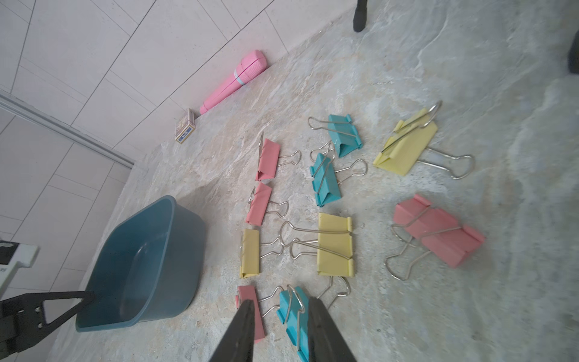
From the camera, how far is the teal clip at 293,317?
17.7 centimeters
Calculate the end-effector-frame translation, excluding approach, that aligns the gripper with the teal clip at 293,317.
1.0 centimeters right, 8.2 centimeters down
